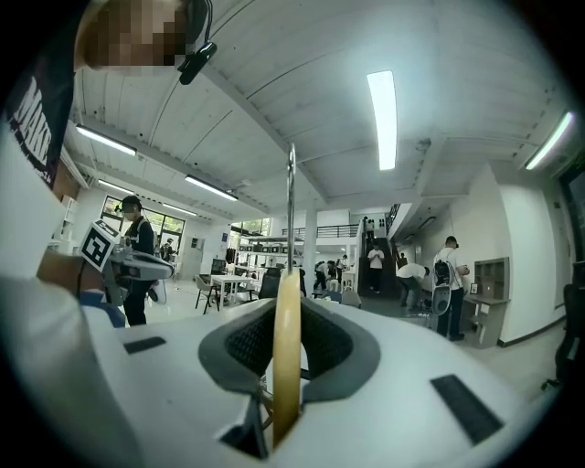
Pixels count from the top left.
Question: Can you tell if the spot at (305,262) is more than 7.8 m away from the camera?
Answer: No

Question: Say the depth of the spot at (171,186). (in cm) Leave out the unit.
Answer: 300.2

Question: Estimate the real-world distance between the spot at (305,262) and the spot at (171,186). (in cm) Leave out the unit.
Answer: 416.8

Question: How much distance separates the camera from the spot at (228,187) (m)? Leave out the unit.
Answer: 3.053

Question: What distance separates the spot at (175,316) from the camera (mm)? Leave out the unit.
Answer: 1851

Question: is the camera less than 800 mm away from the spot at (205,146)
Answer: No

